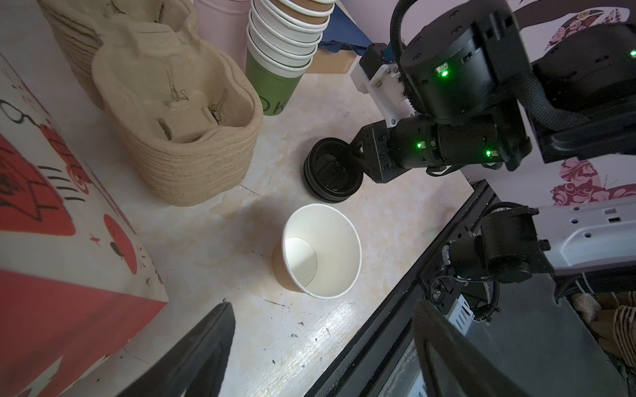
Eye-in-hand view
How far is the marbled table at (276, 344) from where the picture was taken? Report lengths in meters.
0.251 m or so.
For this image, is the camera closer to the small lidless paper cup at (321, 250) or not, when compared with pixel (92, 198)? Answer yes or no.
no
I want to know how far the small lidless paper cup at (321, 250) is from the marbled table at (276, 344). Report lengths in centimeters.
About 11.2 cm, straight-line.
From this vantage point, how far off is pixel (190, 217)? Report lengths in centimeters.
I'd estimate 26.3 cm.
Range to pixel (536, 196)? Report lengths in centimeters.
It's about 55.5 cm away.
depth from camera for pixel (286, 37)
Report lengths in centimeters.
24.5 cm, roughly.
